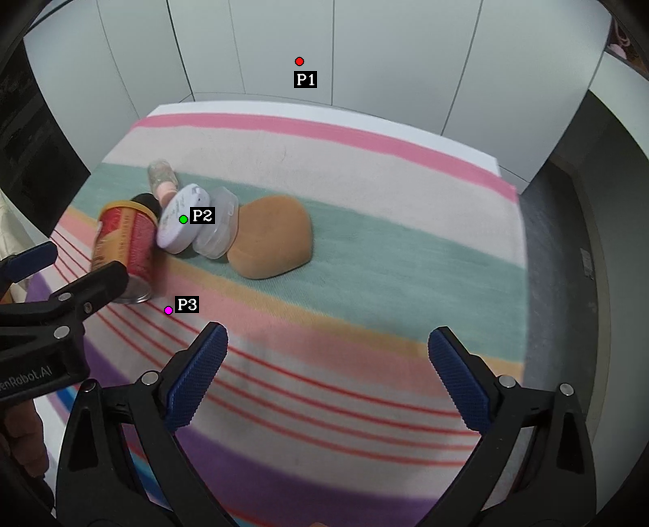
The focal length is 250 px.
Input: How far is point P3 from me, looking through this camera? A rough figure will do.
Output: The depth of point P3 is 156 mm.
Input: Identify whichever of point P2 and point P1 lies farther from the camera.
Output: Comparing how far point P2 and point P1 are from the camera, the farther is point P1.
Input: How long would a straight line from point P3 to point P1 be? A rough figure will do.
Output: Point P3 and point P1 are 1035 mm apart.
